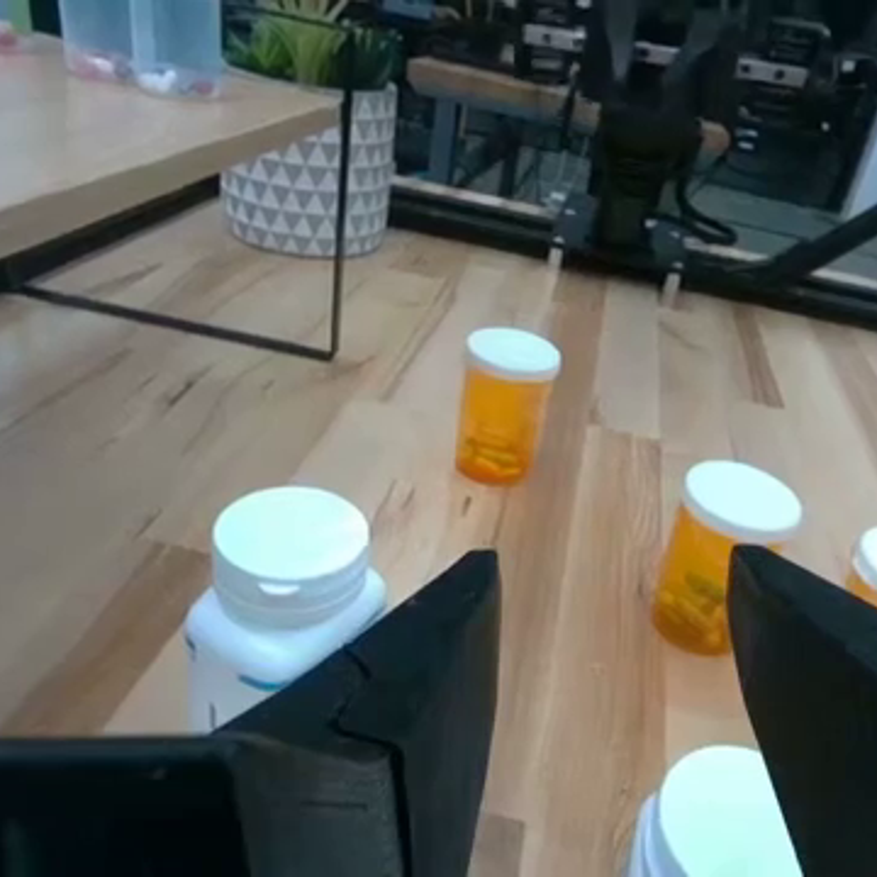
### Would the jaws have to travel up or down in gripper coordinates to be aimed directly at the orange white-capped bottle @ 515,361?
down

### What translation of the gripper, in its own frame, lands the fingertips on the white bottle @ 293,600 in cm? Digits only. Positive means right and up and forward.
(-7.0, -4.5, +7.0)

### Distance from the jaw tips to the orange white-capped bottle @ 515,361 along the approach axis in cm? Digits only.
25.8

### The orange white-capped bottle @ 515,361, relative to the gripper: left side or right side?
left

